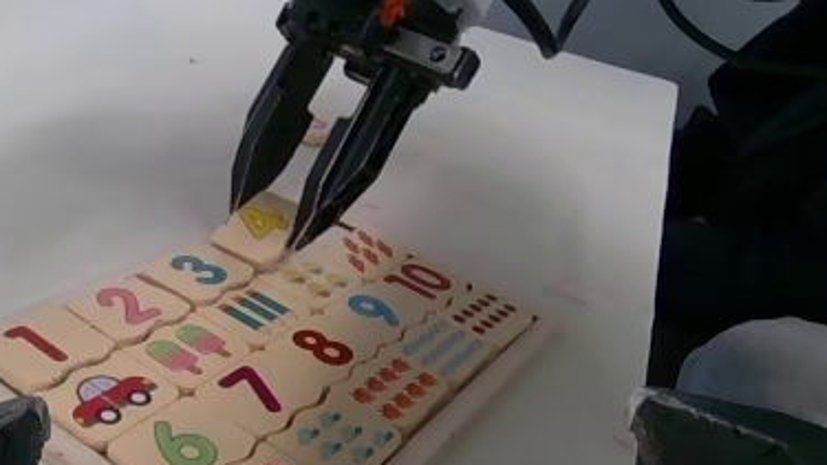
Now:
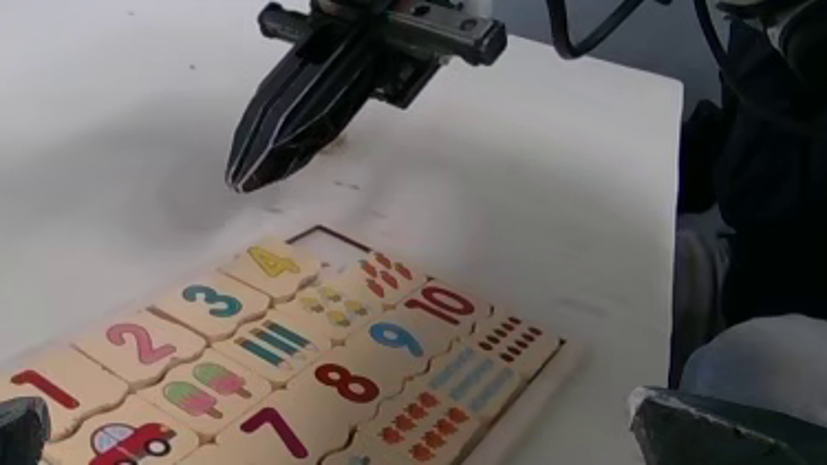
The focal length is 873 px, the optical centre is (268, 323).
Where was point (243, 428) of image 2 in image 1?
[221, 384]
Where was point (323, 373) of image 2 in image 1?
[300, 338]
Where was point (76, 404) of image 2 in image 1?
[64, 357]
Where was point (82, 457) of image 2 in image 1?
[68, 404]
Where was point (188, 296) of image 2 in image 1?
[176, 265]
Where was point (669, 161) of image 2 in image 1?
[652, 157]
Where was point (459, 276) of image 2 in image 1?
[438, 256]
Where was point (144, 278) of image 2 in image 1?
[135, 249]
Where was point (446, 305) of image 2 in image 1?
[424, 281]
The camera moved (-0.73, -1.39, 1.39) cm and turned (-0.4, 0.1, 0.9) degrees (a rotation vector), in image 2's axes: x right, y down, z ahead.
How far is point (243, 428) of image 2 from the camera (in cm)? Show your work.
Same point in image 1: (221, 384)
Lens distortion: small
Without the rotation = (221, 384) rotated by (0.4, -0.1, -0.9) degrees = (220, 379)
Shift in y = 379 − 428 = -49 px
Pixels from centre = 379 − 323 = 56 px
Depth = (focal length × move down − pixels from centre × move ahead) ÷ shift = (873 × (-1.39) − 56 × 1.39) ÷ (-49) = (-1213.47 − 77.84) ÷ (-49) = -1291.31 ÷ (-49) = 26.4 cm
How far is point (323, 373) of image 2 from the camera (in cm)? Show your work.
Same point in image 1: (300, 338)
Lens distortion: small
Without the rotation = (300, 338) rotated by (0.4, -0.1, -0.9) degrees = (299, 331)
Shift in y = 331 − 373 = -42 px
Pixels from centre = 331 − 323 = 8 px
Depth = (focal length × move down − pixels from centre × move ahead) ÷ shift = (873 × (-1.39) − 8 × 1.39) ÷ (-42) = (-1213.47 − 11.12) ÷ (-42) = -1224.59 ÷ (-42) = 29.2 cm
